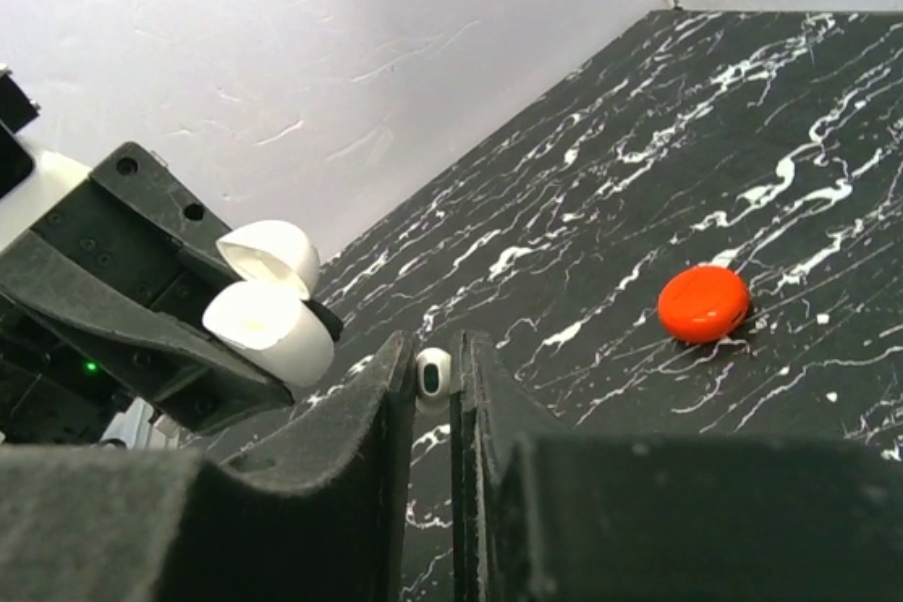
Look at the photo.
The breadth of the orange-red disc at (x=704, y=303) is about 48 millimeters.
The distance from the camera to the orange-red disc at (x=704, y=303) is 345 millimeters.
